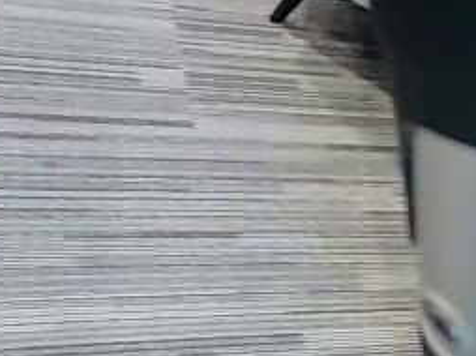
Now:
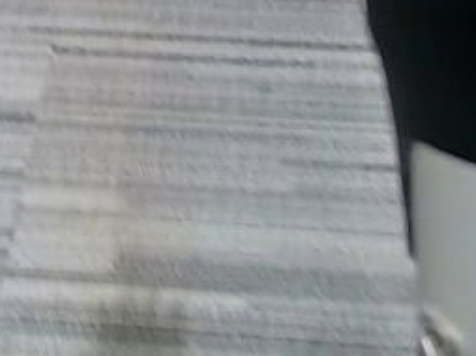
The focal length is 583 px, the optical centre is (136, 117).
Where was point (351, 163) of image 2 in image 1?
[130, 232]
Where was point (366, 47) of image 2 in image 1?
[148, 120]
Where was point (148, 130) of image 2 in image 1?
out of view
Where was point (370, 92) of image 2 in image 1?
[149, 163]
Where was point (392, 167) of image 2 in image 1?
[169, 230]
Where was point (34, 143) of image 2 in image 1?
out of view
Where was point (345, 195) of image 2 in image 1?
[124, 265]
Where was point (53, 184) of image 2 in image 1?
out of view
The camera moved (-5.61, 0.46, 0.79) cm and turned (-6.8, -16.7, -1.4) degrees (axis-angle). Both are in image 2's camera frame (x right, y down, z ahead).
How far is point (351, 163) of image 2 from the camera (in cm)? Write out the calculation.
Match in image 1: (130, 232)
Lens distortion: small
Without the rotation = (130, 232) rotated by (6.8, 16.7, 1.4) degrees = (301, 166)
Shift in x = 301 - 351 = -50 px
Pixels from centre = 301 - 136 = 165 px
Depth = (focal length * move right - pixels from centre * move ahead) / shift = (583 * (-5.61) - 165 * 0.79) / (-50) = (-3270.63 - 130.35) / (-50) = -3400.98 / (-50) = 68.0 cm
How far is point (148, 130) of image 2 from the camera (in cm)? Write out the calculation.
Match in image 1: out of view, so can't triangulate
Depth by eye ~ 71.1 cm
